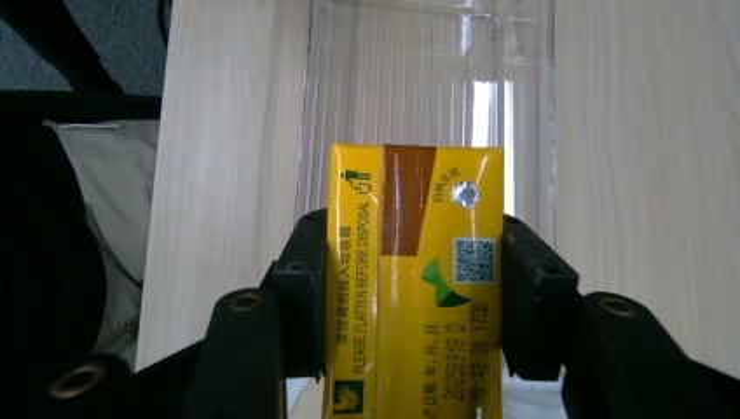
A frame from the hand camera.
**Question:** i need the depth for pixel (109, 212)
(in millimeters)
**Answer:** 353 mm.

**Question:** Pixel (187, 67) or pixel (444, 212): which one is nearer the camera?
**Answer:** Pixel (444, 212).

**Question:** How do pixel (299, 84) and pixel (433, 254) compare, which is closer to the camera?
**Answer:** Pixel (433, 254).

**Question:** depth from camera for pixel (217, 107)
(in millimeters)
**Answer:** 290 mm.

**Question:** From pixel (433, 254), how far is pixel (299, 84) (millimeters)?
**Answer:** 262 mm.

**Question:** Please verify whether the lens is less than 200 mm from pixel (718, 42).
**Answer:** Nope.

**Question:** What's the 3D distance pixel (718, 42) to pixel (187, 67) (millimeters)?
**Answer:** 471 mm.

